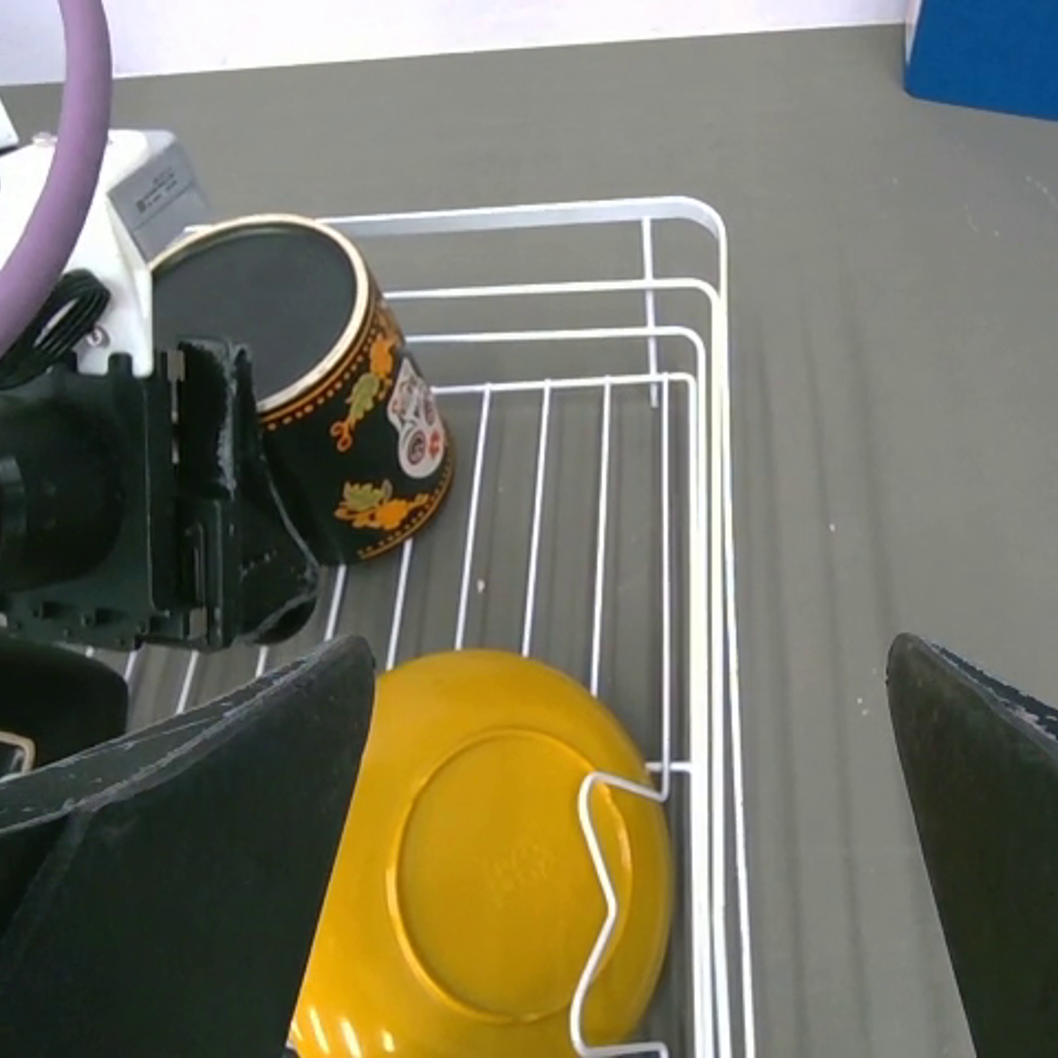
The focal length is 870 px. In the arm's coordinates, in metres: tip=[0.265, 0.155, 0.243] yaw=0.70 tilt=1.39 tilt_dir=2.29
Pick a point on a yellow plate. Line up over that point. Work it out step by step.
Yellow plate: pixel (466, 904)
Going straight down, the gripper lands at: (689, 861)
Error right in the picture ≈ -0.062 m
Error up in the picture ≈ -0.025 m
Picture right, in the arm's axes = (cos(yaw), sin(yaw)) = (cos(0.70), sin(0.70)) = (0.765, 0.644)
Picture up, in the arm's axes = (-sin(yaw), cos(yaw)) = (-0.644, 0.765)
Move = error right · picture right + error up · picture up = -0.062 · (0.765, 0.644) + (-0.025) · (-0.644, 0.765) = (-0.031, -0.059) m
New position = tip + move = (0.265, 0.155) + (-0.031, -0.059) = (0.234, 0.096) m
Length of the move = √((-0.031)² + (-0.059)²) = 0.067 m
Lined up already (within 0.02 m)? 0.067 ≥ 0.02, so no
